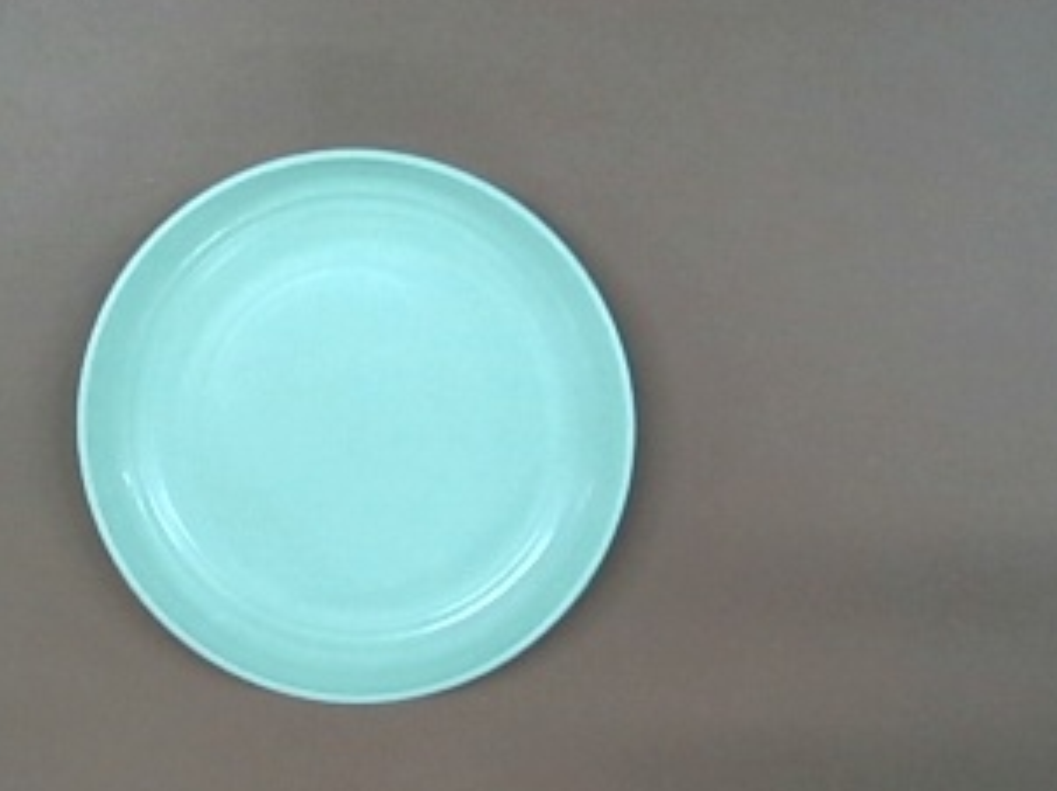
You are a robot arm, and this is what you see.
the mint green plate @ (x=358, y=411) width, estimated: 19.8 centimeters.
